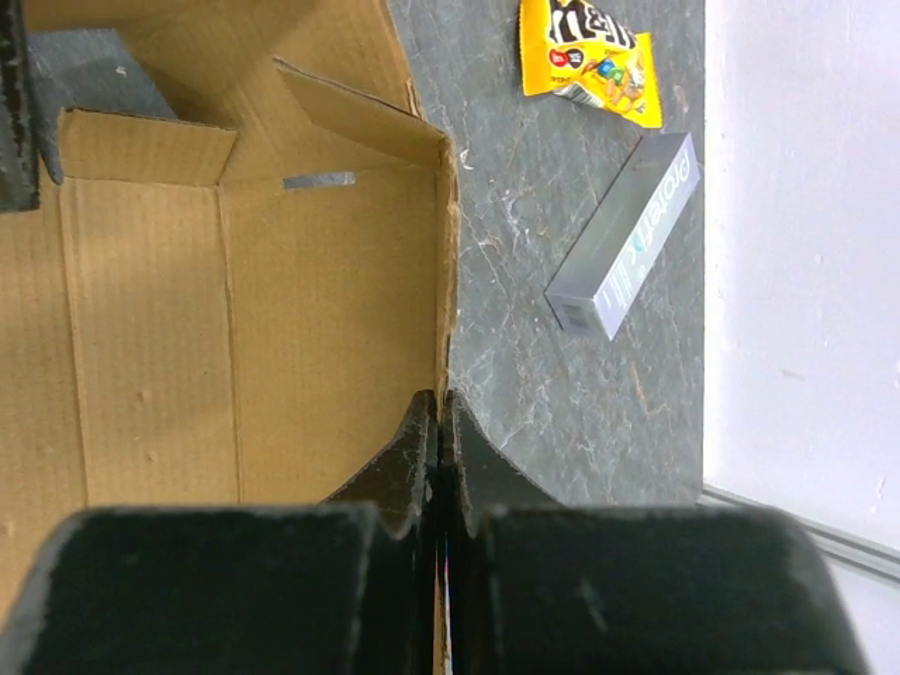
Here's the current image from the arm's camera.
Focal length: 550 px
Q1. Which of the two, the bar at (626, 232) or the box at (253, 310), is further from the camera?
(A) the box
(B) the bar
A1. B

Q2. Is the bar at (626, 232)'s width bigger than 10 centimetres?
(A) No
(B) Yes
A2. A

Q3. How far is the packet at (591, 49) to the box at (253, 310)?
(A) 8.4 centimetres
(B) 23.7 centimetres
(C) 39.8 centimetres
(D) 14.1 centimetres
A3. B

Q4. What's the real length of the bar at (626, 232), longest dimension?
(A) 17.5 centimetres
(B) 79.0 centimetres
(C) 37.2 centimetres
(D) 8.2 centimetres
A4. A

